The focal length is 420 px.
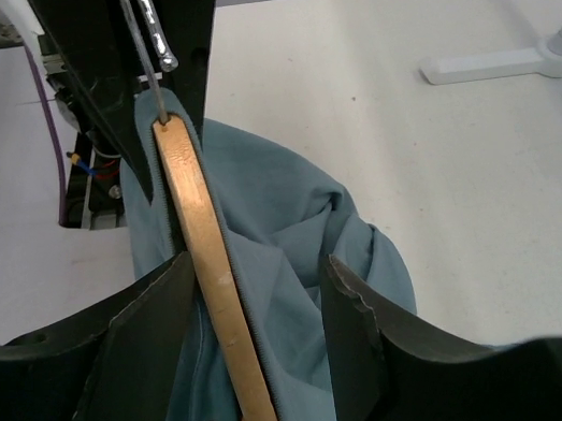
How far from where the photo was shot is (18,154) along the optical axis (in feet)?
1.802

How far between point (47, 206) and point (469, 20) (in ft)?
2.124

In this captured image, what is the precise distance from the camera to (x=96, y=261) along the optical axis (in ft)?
1.492

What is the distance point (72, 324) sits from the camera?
0.083m

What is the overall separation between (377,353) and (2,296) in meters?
0.489

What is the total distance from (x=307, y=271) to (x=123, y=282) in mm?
200

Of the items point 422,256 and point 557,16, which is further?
point 557,16

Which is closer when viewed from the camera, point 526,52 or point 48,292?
point 48,292

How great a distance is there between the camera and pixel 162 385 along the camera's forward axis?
0.360 ft

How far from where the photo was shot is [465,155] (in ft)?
1.656

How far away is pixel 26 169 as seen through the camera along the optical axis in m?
0.534

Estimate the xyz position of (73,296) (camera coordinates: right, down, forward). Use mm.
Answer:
(-218, 91, 435)

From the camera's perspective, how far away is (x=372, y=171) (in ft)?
1.640

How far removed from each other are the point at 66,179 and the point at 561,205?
580 mm

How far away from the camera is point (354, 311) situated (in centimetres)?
9.2

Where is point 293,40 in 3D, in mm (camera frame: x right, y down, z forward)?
(19, -258, 638)

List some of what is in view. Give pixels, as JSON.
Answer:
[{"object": "hanger", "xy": [205, 242]}]

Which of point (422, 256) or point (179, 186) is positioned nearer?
point (179, 186)
